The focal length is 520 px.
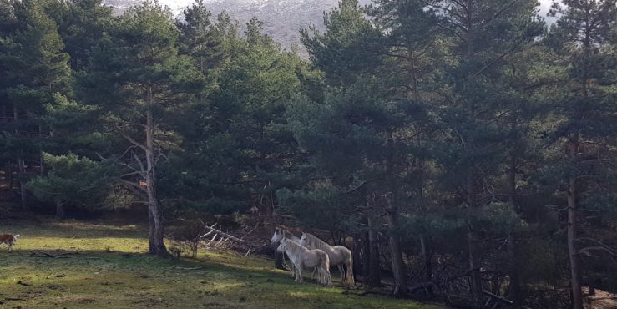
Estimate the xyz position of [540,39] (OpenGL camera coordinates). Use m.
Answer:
(9.46, 4.68, -21.05)

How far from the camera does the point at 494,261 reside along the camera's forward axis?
23007 mm

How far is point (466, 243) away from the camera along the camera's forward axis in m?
23.8

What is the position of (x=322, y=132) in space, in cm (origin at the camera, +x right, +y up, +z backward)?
(55, 85, -1986)

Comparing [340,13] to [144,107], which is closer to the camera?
[144,107]

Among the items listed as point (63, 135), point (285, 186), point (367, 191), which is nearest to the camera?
point (367, 191)

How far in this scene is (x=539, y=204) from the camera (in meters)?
21.8

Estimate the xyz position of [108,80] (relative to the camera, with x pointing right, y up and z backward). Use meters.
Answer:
(-9.10, 3.37, -23.48)

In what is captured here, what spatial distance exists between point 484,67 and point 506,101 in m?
2.20

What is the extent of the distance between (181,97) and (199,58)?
28.3 metres

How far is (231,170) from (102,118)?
6.57 metres

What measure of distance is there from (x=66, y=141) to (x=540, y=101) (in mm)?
25795

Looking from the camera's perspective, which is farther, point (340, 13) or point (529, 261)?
point (340, 13)

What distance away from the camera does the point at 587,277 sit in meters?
22.1

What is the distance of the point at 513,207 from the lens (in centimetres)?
2151

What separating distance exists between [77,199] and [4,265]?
22.1 feet

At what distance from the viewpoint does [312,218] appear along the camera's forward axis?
2036cm

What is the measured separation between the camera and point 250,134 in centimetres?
2719

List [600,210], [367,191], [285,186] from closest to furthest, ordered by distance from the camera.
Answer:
[600,210], [367,191], [285,186]

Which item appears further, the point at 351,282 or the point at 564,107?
the point at 351,282

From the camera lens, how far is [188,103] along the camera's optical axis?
2535cm

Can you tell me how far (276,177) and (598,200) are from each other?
1312 cm

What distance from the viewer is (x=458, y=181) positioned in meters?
19.6
